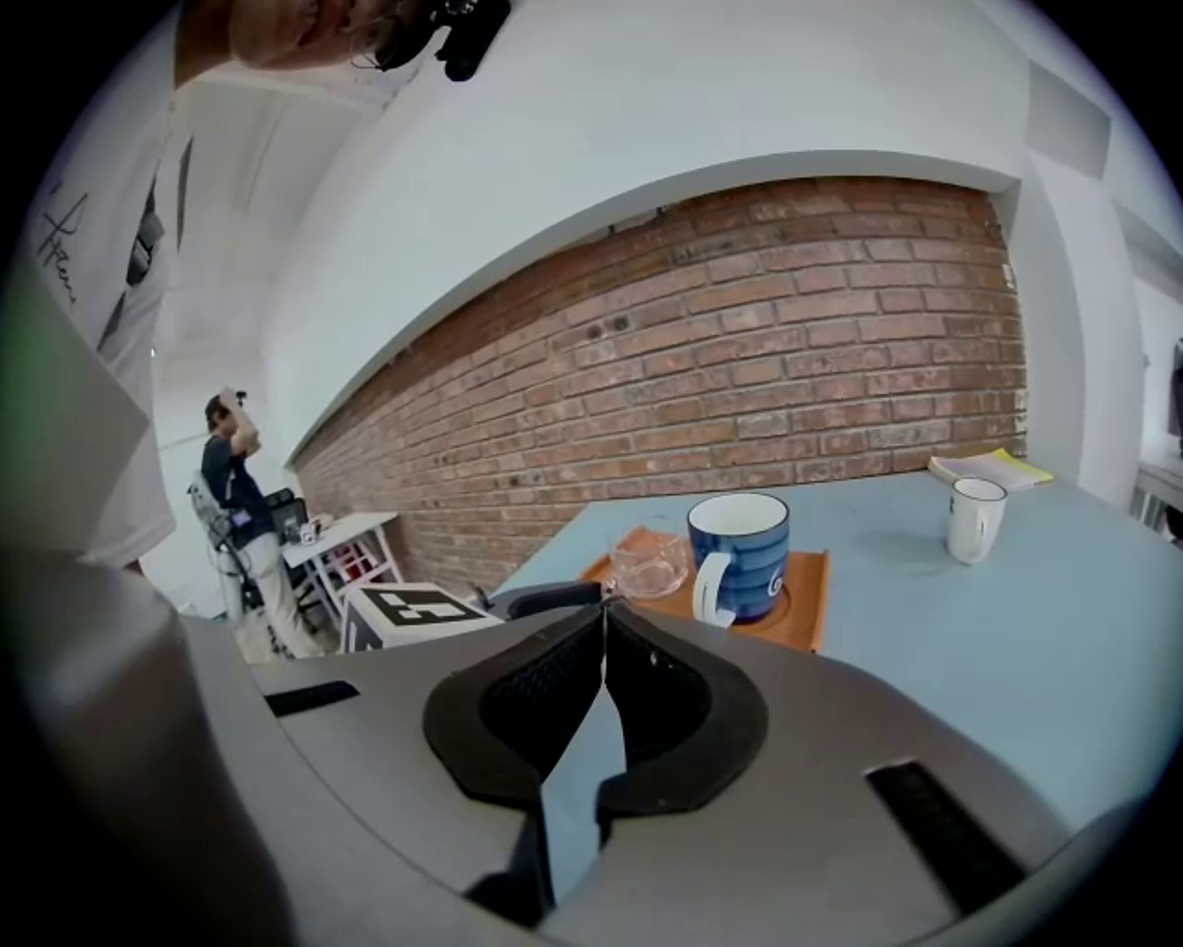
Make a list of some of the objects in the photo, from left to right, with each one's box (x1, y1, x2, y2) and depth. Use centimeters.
1. orange tray: [580, 527, 830, 653]; 18.1 cm
2. blue mug: [688, 492, 789, 627]; 17.1 cm

